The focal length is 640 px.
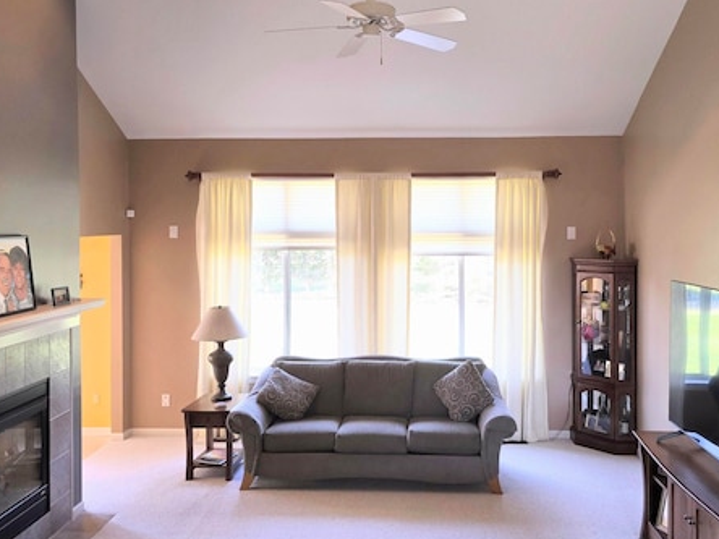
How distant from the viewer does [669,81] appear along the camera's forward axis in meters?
4.73

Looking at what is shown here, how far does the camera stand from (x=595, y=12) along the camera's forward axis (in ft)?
14.6

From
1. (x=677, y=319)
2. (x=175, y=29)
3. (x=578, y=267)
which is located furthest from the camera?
(x=578, y=267)

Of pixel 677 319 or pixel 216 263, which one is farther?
pixel 216 263

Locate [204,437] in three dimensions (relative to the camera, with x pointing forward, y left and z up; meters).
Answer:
(6.37, 1.48, -1.60)

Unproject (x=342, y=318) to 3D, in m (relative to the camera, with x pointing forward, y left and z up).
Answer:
(6.21, 0.16, -0.46)

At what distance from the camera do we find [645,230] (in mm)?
5396

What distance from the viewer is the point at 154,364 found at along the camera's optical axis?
21.3ft

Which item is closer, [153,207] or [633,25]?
[633,25]

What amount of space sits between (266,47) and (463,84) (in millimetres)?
1680

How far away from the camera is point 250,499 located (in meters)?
4.91

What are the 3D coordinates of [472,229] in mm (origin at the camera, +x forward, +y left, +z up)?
(6214, -1105, 400)

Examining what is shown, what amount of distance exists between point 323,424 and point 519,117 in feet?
10.6

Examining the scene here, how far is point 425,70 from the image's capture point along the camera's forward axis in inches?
205

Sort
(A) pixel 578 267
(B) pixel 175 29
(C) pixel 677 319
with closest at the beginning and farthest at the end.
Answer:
(C) pixel 677 319, (B) pixel 175 29, (A) pixel 578 267

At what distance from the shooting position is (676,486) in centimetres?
364

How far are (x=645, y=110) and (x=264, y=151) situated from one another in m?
3.52

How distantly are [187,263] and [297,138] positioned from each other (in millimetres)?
1637

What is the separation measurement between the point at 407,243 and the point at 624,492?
9.12 ft

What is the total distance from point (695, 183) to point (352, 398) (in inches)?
126

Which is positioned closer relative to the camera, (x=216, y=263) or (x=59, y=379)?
(x=59, y=379)

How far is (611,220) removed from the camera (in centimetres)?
605

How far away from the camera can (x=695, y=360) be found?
3.69 metres
